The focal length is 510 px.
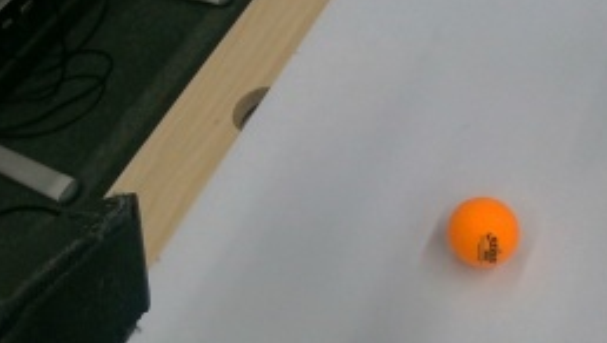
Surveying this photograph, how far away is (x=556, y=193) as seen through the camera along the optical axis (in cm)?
30.8

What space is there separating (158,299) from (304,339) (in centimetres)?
10.8

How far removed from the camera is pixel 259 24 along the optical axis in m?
0.501

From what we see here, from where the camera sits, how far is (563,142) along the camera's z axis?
0.325m

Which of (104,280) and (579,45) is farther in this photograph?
(579,45)

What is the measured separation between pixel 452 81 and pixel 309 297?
190 millimetres

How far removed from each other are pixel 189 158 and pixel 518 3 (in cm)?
29.6

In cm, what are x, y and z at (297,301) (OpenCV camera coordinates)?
(-0.3, 8.2, 32.2)

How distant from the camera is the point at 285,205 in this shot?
0.361 m

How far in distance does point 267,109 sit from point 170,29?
1340 millimetres

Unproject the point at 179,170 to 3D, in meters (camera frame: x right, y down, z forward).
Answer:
(-0.101, -0.001, 0.433)

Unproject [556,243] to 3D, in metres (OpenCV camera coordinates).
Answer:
(0.151, 0.043, 0.292)

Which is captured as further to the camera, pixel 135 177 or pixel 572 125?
pixel 135 177

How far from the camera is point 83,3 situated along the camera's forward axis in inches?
72.51

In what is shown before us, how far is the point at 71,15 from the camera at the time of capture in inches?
71.94

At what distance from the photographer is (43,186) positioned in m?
1.378

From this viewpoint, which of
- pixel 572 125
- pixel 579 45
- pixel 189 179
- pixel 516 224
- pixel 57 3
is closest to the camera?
pixel 516 224

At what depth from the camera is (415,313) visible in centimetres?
29.6

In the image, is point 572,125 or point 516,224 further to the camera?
point 572,125

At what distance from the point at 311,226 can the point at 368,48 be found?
16.2cm

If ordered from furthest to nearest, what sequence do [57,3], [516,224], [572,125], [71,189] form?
[57,3], [71,189], [572,125], [516,224]

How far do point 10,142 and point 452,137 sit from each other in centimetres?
154.1

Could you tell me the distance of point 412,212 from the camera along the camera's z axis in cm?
33.0
